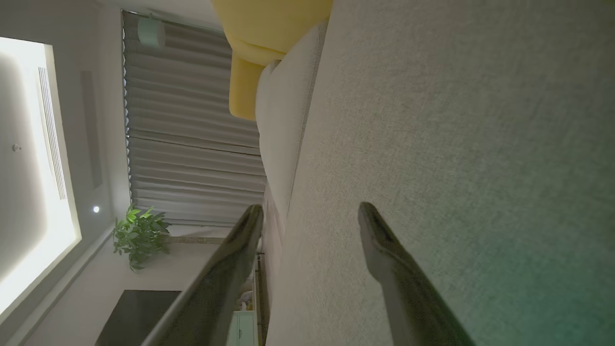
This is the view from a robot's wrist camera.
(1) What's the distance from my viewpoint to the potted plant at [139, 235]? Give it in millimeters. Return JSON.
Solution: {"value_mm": 2927}
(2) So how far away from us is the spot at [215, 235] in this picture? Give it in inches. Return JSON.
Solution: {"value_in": 152.7}
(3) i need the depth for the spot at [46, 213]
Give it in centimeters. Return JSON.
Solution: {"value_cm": 236.4}
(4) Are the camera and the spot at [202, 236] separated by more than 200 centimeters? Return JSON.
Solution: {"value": true}
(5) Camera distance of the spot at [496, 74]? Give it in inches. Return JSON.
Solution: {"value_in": 3.8}
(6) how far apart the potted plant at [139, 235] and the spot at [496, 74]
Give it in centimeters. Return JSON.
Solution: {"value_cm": 362.4}
